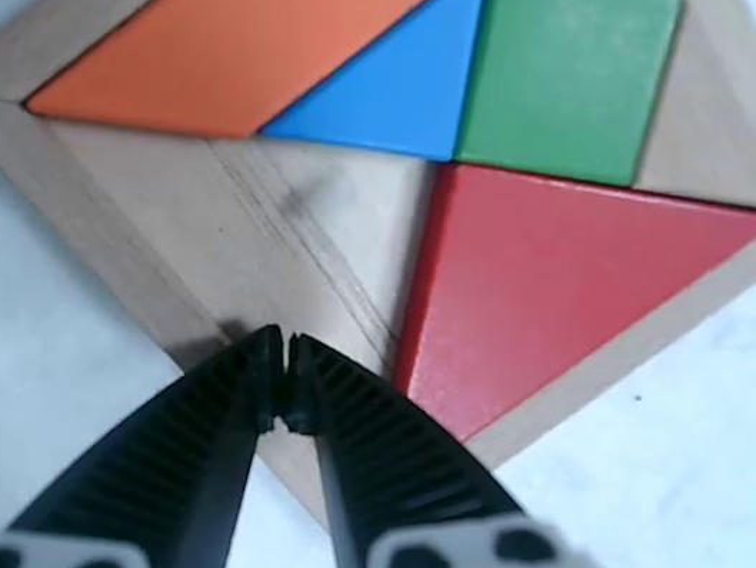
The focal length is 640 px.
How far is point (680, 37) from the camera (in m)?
0.13
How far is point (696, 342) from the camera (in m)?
0.15
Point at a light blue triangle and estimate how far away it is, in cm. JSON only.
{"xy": [395, 98], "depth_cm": 11.8}
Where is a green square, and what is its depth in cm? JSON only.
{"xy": [576, 36], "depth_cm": 12.1}
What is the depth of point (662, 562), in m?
0.16
